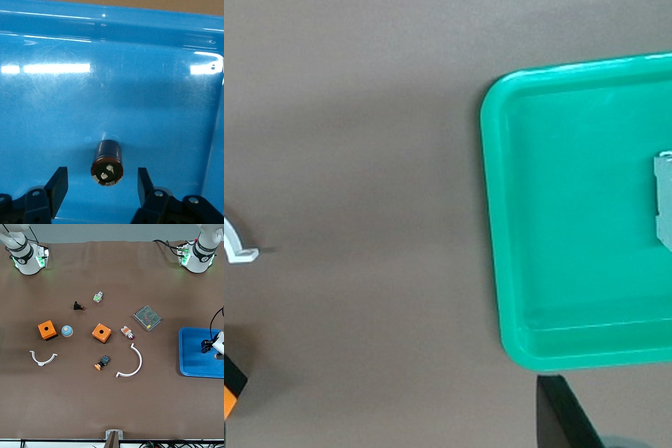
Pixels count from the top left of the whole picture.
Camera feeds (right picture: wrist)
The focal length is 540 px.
the green tray at [502, 271] sideways distance from gripper: Right by 8.7 centimeters.
the green tray at [502, 271] forward separation from the gripper tips along the gripper's pointing direction: 28.5 centimeters.
